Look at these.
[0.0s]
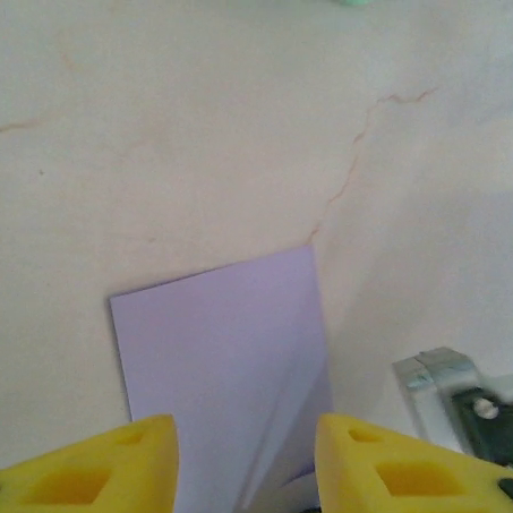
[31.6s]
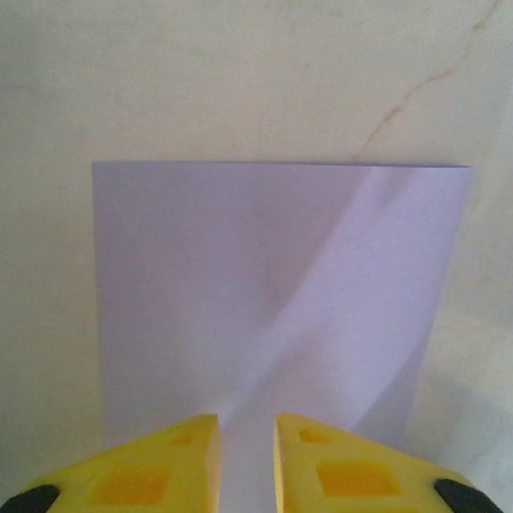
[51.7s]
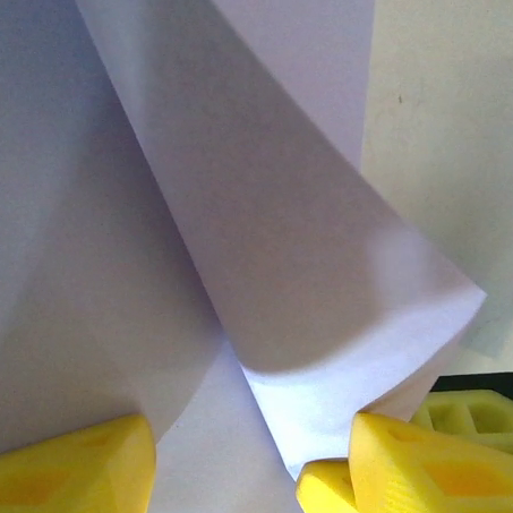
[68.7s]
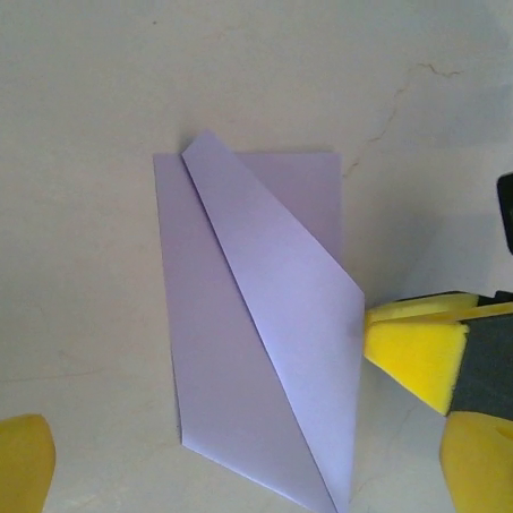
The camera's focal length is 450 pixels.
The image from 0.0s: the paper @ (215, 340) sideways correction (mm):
left: 11
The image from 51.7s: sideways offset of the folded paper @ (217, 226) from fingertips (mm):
left: 6
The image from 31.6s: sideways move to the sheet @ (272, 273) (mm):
right: 6
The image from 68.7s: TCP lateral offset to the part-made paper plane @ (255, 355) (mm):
right: 5
